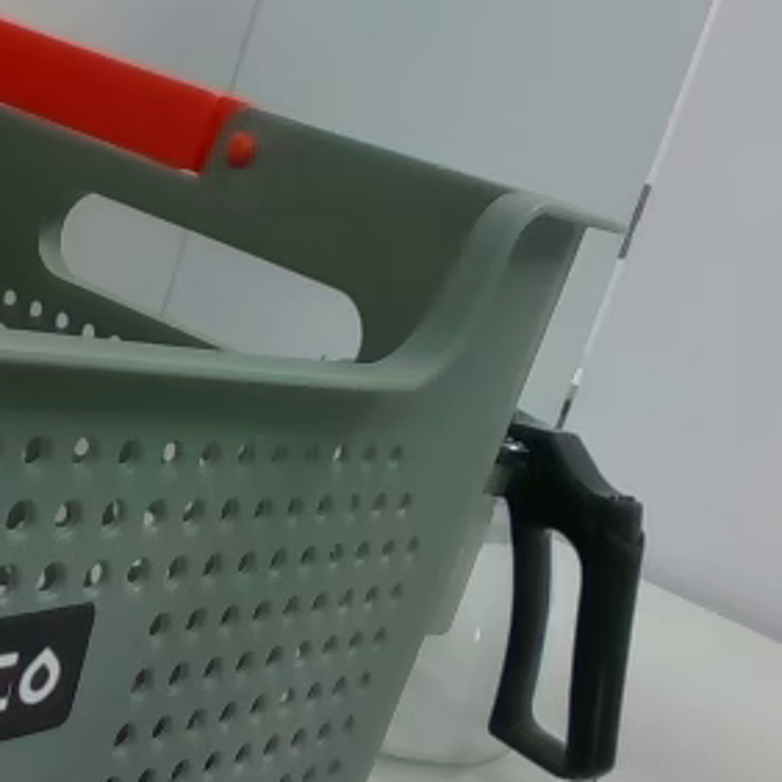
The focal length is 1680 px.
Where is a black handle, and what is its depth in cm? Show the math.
Location: (555, 489)
Edges: (562, 777), (573, 436)
Size in the image = sqrt((573 - 562)**2 + (777 - 436)**2) = 341 px
Actual size ~ 10.9 cm
Depth = focal length * actual size / size in the image = 1680 * 10.9 / 341 = 53.7 cm
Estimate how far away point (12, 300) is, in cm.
48.9
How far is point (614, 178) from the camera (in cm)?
91.0
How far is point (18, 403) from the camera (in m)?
0.23
